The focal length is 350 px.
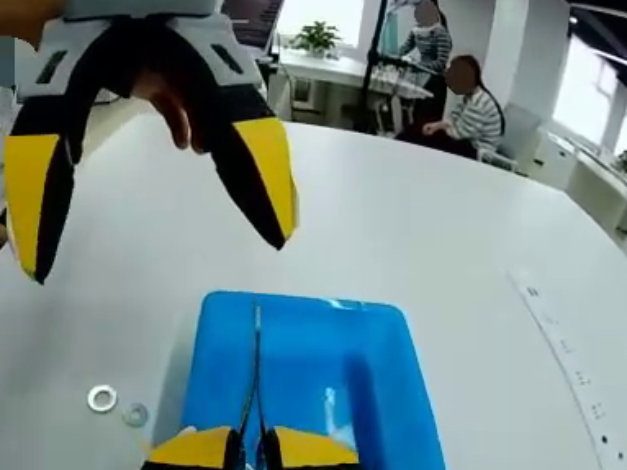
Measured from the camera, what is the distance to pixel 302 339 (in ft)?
0.702

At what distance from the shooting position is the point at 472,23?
3.390 m

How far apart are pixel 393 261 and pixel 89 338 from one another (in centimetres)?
28.8

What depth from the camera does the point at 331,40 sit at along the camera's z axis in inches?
107.40

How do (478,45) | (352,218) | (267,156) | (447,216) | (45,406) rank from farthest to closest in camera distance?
1. (478,45)
2. (447,216)
3. (352,218)
4. (45,406)
5. (267,156)

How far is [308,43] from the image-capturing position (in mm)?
2710

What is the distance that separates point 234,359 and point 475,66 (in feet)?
7.017

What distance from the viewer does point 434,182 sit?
57.8cm

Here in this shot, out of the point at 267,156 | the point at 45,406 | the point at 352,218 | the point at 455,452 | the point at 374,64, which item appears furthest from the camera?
the point at 374,64

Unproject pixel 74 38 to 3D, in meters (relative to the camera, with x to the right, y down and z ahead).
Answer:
(-0.097, -0.091, 0.106)

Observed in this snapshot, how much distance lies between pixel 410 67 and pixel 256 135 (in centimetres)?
183.9

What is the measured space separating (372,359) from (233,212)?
8.82 inches

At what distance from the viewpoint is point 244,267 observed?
0.971 ft

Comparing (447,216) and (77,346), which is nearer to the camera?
(77,346)

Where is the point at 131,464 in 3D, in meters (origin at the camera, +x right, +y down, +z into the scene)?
(-0.094, 0.123, 0.137)

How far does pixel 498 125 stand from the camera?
182.6 cm

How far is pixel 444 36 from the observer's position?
1761mm

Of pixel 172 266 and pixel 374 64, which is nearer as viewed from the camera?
pixel 172 266

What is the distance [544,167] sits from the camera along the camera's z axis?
2759 mm

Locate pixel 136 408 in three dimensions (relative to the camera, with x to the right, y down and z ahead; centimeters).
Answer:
(-10.2, 10.2, 16.6)

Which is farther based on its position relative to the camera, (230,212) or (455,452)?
(230,212)

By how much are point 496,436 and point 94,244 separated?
38.1cm

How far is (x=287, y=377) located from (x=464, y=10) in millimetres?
4678
